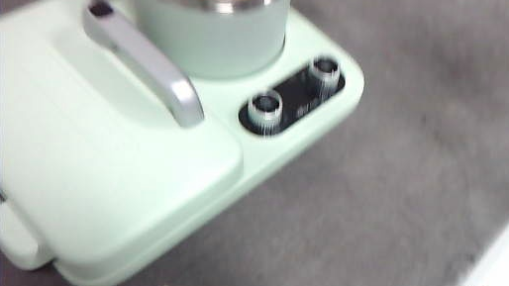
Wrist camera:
1. Tell me the distance between the camera and the pot. Answer in a sentence.
The camera is 0.402m from the pot.
2. Tell me the distance between the camera and the knob at pixel 265,106. Answer in a sentence.
The camera is 0.429m from the knob at pixel 265,106.
3. I'm curious how wide the knob at pixel 265,106 is. Answer in a sentence.
I'd estimate 0.032m.
4. need distance the knob at pixel 265,106 to the pot at pixel 217,37
Tell me briefly.
Looks like 0.074m.
